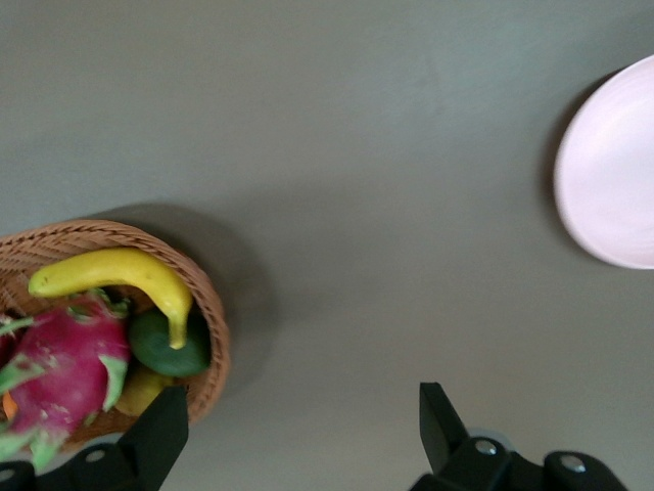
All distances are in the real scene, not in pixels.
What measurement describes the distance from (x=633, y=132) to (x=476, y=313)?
0.750 feet

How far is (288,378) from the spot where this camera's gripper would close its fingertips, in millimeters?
318

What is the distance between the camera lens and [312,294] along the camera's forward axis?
1.431 feet

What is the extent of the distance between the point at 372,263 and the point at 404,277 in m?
0.04

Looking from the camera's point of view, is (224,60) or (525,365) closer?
(224,60)

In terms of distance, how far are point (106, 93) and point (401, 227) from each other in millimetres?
328

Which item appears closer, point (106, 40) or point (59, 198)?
point (106, 40)

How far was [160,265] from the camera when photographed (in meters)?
0.38

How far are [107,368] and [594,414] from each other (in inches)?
20.67

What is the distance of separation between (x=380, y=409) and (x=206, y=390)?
0.667 feet

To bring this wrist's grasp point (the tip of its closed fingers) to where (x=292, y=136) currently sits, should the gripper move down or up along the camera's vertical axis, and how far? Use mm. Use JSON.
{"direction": "up", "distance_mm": 170}

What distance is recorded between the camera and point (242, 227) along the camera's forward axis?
0.42 meters

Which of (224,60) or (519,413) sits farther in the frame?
(519,413)

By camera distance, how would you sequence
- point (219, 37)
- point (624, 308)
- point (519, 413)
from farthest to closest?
point (519, 413), point (624, 308), point (219, 37)

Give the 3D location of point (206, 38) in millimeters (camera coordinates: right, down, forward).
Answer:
(-118, -200, 377)

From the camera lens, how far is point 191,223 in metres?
0.42

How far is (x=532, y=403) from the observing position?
454 millimetres

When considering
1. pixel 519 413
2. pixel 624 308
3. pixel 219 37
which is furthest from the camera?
pixel 519 413

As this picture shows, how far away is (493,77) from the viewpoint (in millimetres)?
371

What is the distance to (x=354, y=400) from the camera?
46.7cm

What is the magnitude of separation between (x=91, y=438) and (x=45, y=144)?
1.018ft

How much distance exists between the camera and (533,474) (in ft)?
0.33

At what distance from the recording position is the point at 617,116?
367 mm

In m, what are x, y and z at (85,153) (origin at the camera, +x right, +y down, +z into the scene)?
(-0.256, -0.098, 0.411)

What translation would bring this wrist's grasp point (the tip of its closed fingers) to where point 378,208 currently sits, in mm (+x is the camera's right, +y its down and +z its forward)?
(61, -100, 245)

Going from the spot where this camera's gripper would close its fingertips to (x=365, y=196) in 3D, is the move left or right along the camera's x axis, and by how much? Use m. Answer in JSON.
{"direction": "right", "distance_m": 0.048}

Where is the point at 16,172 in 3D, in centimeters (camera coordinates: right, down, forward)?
(-33.6, -8.0, 42.1)
